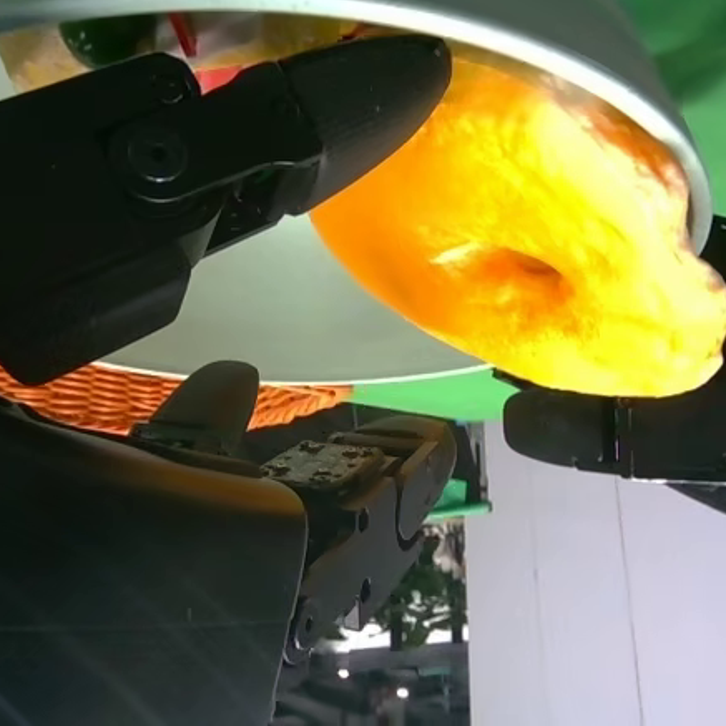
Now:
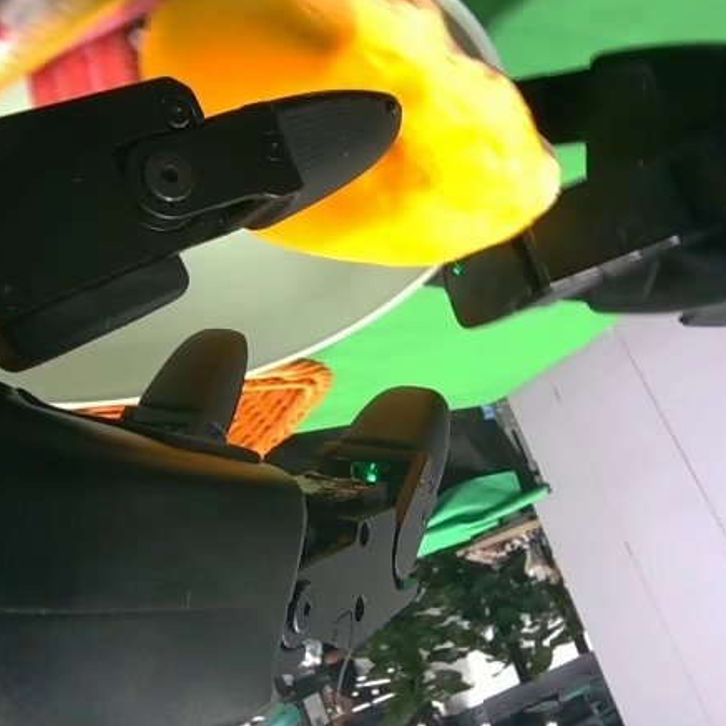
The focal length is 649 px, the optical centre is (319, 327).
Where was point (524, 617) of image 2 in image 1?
[415, 594]
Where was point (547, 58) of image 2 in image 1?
hidden
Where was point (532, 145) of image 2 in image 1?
[702, 360]
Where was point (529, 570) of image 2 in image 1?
[436, 558]
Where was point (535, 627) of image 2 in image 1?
[422, 607]
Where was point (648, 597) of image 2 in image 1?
[536, 621]
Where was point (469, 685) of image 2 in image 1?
[344, 636]
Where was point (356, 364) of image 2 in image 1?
hidden
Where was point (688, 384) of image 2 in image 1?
hidden
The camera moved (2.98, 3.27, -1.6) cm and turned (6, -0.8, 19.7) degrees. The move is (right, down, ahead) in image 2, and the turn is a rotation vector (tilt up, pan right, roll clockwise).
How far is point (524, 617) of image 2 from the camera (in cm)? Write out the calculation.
Match in image 1: (415, 594)
Lens distortion: small
With the camera's turn undone = (415, 594) rotated by (-6, 0.8, -19.7) degrees = (530, 624)
Disparity in y = 624 − 617 = 7 px, too small to triangulate
Depth ≈ 406.0 cm
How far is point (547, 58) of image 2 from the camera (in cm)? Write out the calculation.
Match in image 1: hidden, so can't triangulate
Depth ≈ 29.3 cm
